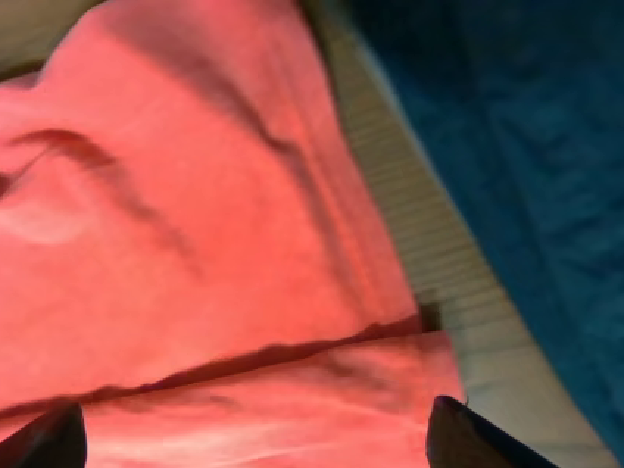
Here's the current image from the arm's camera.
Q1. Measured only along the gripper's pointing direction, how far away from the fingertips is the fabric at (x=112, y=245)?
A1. 5.1 in from the fingertips.

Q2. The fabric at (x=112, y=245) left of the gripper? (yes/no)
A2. yes

